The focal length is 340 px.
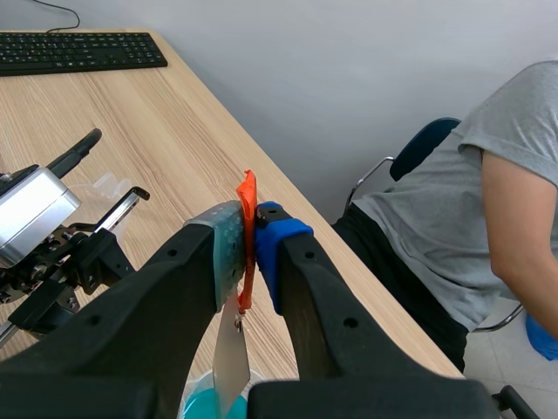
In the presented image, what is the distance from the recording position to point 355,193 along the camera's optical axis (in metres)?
1.031

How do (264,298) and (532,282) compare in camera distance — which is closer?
(264,298)

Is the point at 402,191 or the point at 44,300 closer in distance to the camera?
the point at 44,300

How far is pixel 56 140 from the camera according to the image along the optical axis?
535mm

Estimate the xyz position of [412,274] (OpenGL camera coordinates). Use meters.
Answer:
(0.282, -0.147, -0.747)

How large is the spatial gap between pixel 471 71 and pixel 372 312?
2.208 feet

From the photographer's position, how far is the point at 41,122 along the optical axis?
54.9cm

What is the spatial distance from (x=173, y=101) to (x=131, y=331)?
68.9cm

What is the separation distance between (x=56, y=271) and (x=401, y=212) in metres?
0.714

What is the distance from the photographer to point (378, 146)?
101.6 cm

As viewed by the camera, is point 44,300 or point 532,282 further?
point 532,282

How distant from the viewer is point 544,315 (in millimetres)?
544

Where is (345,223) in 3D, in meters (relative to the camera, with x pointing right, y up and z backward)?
(0.156, -0.039, -0.869)

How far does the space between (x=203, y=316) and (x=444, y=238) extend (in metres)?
0.729

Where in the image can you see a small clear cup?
(105,188)

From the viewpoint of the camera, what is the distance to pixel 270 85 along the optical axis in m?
0.905

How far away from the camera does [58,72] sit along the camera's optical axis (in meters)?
0.631

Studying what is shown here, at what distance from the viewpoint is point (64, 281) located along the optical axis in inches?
8.36

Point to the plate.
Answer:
(228,358)
